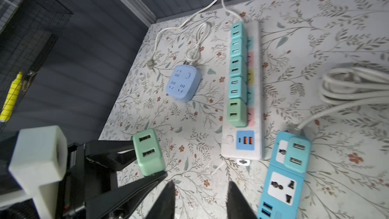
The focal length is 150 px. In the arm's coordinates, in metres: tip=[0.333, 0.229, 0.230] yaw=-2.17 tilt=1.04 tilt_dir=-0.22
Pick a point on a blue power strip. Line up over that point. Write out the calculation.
Blue power strip: pixel (284, 204)
Where the gripper would land: (264, 184)
Error right in the image ~ 0.029 m
Error up in the image ~ -0.024 m
Image right, in the arm's axes = (cos(yaw), sin(yaw)) = (cos(-2.17), sin(-2.17)) = (-0.564, -0.826)
Image up, in the arm's axes = (-sin(yaw), cos(yaw)) = (0.826, -0.564)
Move = error right * image right + error up * image up = 0.029 * (-0.564, -0.826) + (-0.024) * (0.826, -0.564) = (-0.036, -0.010) m
Goal = tip + move = (0.333, 0.229) + (-0.036, -0.010) = (0.297, 0.219) m
Length of the move = sqrt((-0.036)**2 + (-0.010)**2) = 0.037 m
Lined up before the move (within 0.02 m)? 0.037 >= 0.02, so no
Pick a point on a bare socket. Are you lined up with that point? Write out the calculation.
Bare socket: pixel (282, 186)
Where the gripper would land: (264, 184)
Error right in the image ~ 0.031 m
Error up in the image ~ -0.002 m
Image right, in the arm's axes = (cos(yaw), sin(yaw)) = (cos(-2.17), sin(-2.17)) = (-0.564, -0.826)
Image up, in the arm's axes = (-sin(yaw), cos(yaw)) = (0.826, -0.564)
Move = error right * image right + error up * image up = 0.031 * (-0.564, -0.826) + (-0.002) * (0.826, -0.564) = (-0.019, -0.024) m
Goal = tip + move = (0.333, 0.229) + (-0.019, -0.024) = (0.314, 0.205) m
Length of the move = sqrt((-0.019)**2 + (-0.024)**2) = 0.031 m
Lined up (within 0.02 m)? 0.031 >= 0.02, so no
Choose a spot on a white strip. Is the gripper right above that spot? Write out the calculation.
White strip: pixel (260, 91)
Where the gripper would land: (264, 184)
Error right in the image ~ 0.027 m (measured parallel to the ground, though from here the point appears left of the landing spot)
Error up in the image ~ 0.155 m
Image right, in the arm's axes = (cos(yaw), sin(yaw)) = (cos(-2.17), sin(-2.17)) = (-0.564, -0.826)
Image up, in the arm's axes = (-sin(yaw), cos(yaw)) = (0.826, -0.564)
Move = error right * image right + error up * image up = 0.027 * (-0.564, -0.826) + 0.155 * (0.826, -0.564) = (0.113, -0.110) m
Goal = tip + move = (0.333, 0.229) + (0.113, -0.110) = (0.446, 0.119) m
Length of the move = sqrt(0.113**2 + (-0.110)**2) = 0.158 m
Lined up (within 0.02 m)? 0.158 >= 0.02, so no
